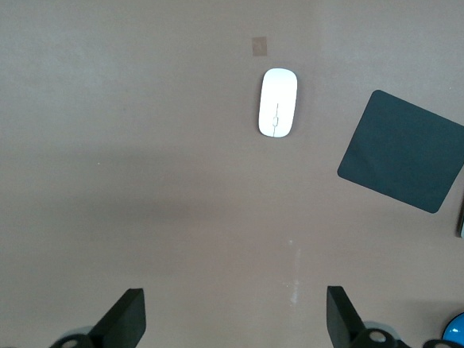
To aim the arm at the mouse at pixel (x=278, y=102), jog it 0.05m to the right and 0.15m up.
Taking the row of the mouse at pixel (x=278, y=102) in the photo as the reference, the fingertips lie below it.
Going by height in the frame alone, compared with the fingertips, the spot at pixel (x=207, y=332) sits lower.
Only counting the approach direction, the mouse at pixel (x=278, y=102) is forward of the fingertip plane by 0.36m.
